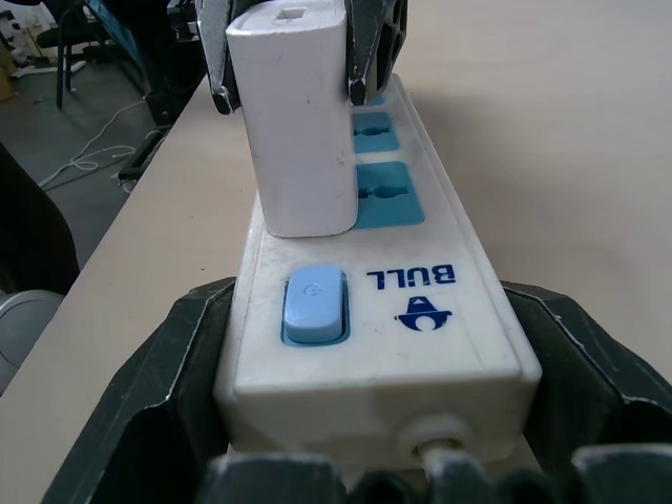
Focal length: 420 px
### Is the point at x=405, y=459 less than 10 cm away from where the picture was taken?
yes

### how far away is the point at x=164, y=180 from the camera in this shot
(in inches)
Somewhere near 8.7 in.

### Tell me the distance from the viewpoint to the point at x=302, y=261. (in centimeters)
Its depth is about 8.9 cm.

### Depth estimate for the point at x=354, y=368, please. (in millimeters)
Somewhere near 68 mm.

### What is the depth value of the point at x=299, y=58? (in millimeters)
Approximately 75 mm.

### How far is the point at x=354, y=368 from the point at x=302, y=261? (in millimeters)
Somewhere around 29 mm.

